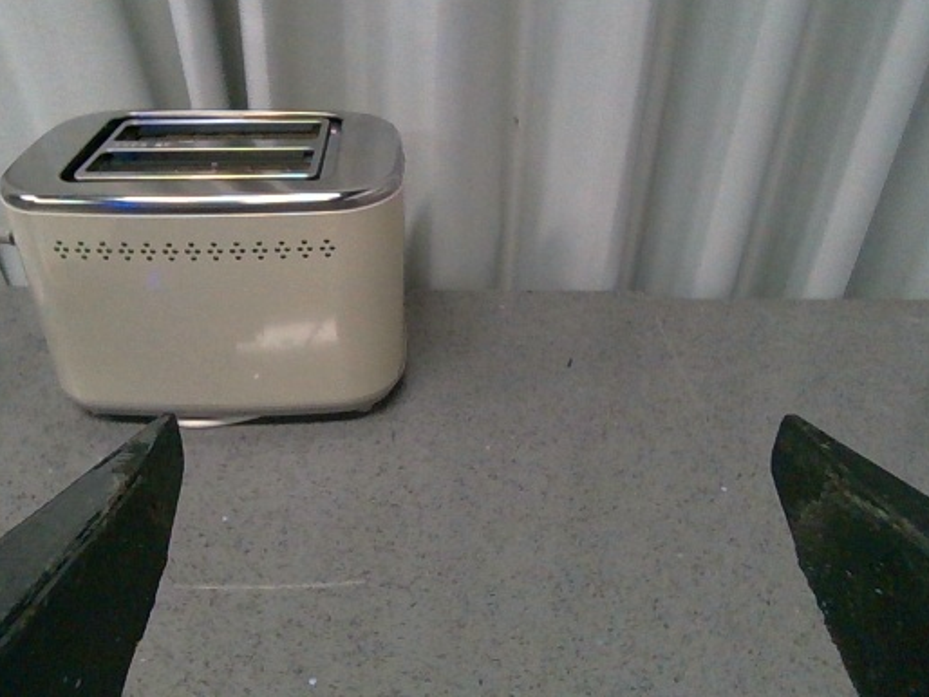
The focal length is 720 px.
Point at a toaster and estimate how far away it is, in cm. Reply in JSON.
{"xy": [212, 255], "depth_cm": 43.2}
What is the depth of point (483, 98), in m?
0.61
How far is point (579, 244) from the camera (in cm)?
66.0
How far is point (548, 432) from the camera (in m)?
0.51
